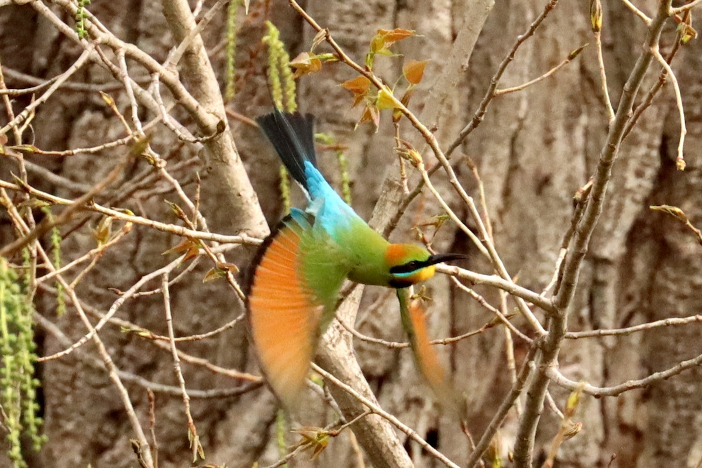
<question>closest to cam between the green catkin at (281, 92) and the rainbow bee-eater at (316, 263)?</question>
<answer>rainbow bee-eater</answer>
<question>need width of the rainbow bee-eater at (316, 263)
Measure in cm. Roughly is fine. Just the number.</question>
<answer>11</answer>
<question>how long is the thing, the green catkin at (281, 92)
Measure in cm. Roughly is fine. Just the number.</question>
<answer>13</answer>
